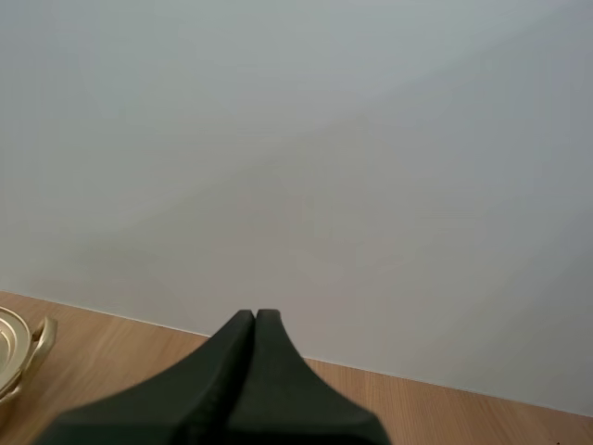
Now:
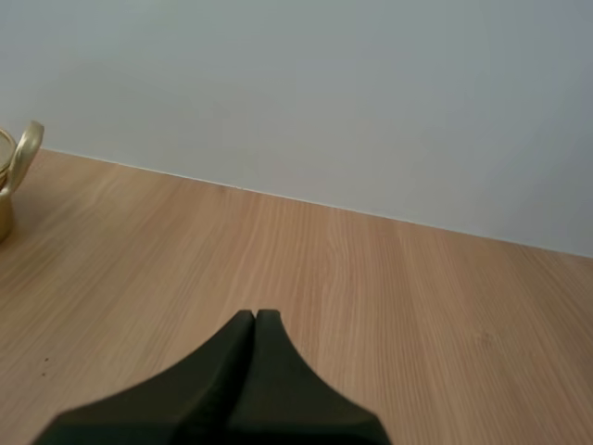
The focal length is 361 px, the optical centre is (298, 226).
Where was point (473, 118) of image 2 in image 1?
[422, 293]
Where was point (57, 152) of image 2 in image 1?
[63, 305]
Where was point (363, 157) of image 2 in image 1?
[332, 319]
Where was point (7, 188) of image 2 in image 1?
[20, 386]
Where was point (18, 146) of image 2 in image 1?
[36, 348]
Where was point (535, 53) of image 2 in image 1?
[466, 249]
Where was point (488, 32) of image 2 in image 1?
[428, 234]
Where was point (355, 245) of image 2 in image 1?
hidden
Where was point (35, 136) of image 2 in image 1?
[51, 336]
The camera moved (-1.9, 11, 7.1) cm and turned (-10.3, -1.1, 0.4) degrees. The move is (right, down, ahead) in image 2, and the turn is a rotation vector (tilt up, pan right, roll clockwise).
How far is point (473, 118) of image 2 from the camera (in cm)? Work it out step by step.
Same point in image 1: (422, 293)
Lens distortion: small
Corrected for the turn = (422, 293) rotated by (10.3, 1.1, -0.4) degrees = (428, 227)
Disparity in y = 227 - 118 = 109 px
Pixels from centre = 227 - 226 = 1 px
Depth = (focal length · move down - pixels from centre · move ahead) / disparity = (361 · 11 - 1 · 7.1) / 109 = (3971 - 7.1) / 109 = 3963.9 / 109 = 36.4 cm
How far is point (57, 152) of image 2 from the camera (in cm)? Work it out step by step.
Same point in image 1: (63, 305)
Lens distortion: small
Corrected for the turn = (63, 305) rotated by (10.3, 1.1, -0.4) degrees = (78, 240)
Disparity in y = 240 - 152 = 88 px
Pixels from centre = 240 - 226 = 14 px
Depth = (focal length · move down - pixels from centre · move ahead) / disparity = (361 · 11 - 14 · 7.1) / 88 = (3971 - 99.4) / 88 = 3871.6 / 88 = 44.0 cm
